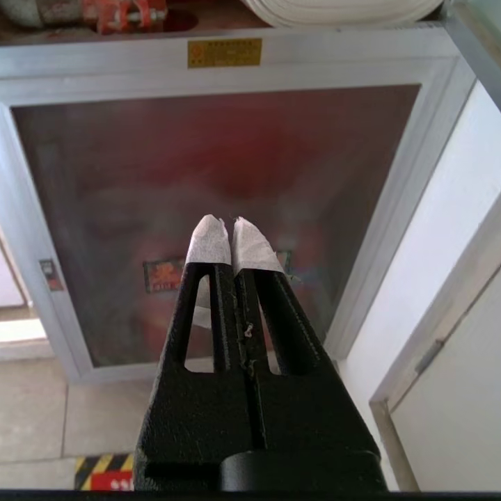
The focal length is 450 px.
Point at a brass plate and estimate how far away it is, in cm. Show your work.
Pixel: (225, 51)
Endpoints: (187, 54), (261, 52)
Size in the image = √((261 - 187)² + (54 - 52)²) = 74 px
Physical size ≈ 9.1 cm
Depth = focal length × physical size / size in the image = 450 × 9.1 / 74 = 55.3 cm
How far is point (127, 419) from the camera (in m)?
1.211
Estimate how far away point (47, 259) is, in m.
0.786
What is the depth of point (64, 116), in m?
0.598
